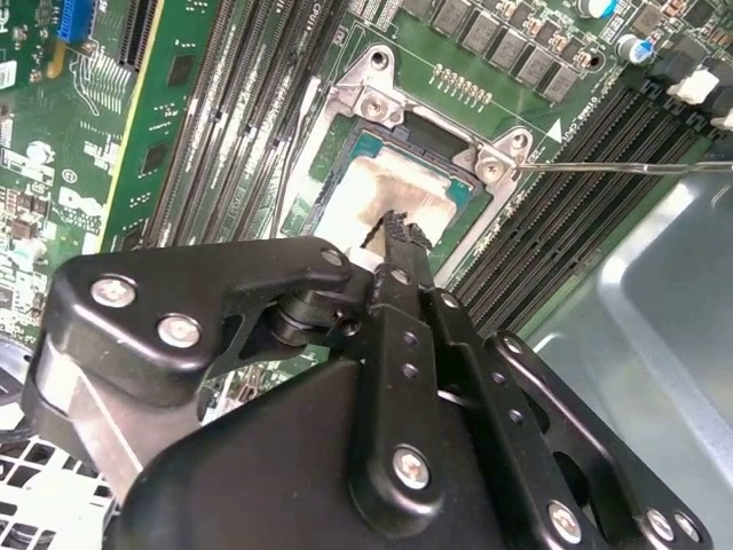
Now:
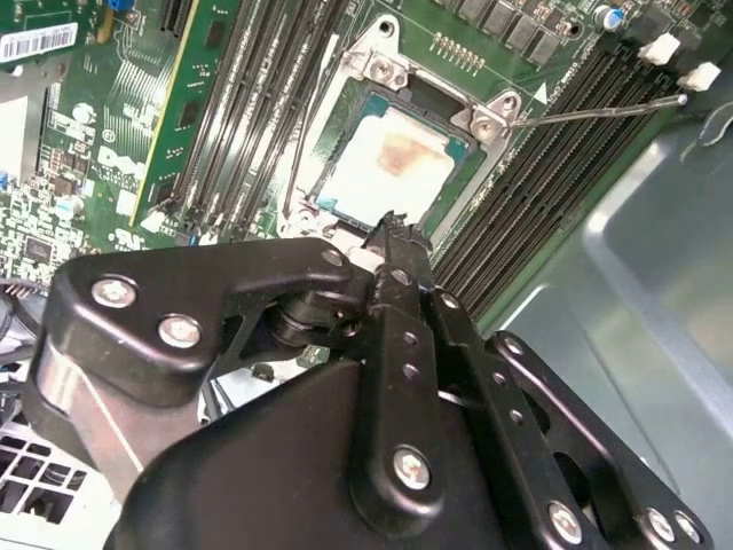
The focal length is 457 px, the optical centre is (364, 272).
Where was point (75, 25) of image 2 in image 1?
[12, 64]
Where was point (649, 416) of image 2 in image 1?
hidden
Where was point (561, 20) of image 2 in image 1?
[580, 50]
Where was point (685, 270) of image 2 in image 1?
[721, 340]
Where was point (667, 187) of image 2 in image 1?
[696, 236]
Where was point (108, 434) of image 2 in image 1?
on the gripper
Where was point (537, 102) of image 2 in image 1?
[551, 140]
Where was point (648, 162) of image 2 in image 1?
[675, 203]
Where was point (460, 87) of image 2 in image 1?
[464, 124]
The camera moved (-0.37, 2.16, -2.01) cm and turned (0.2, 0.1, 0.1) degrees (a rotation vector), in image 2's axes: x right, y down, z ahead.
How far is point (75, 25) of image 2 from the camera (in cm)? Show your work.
In image 1: (12, 64)
Lens distortion: small
Corrected for the turn = (12, 64) rotated by (-0.2, -0.1, -0.1) degrees = (11, 66)
Shift in x = 11 - 75 = -64 px
Pixels from centre = 11 - 364 = -353 px
Depth = (focal length · move right - pixels from centre · move ahead) / shift = (457 · (-0.37) - (-353) · (-2.01)) / (-64) = (-169.09 - 709.53) / (-64) = -878.62 / (-64) = 13.7 cm
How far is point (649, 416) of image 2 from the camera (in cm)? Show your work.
In image 1: hidden, so can't triangulate
Depth by eye ≈ 14.5 cm
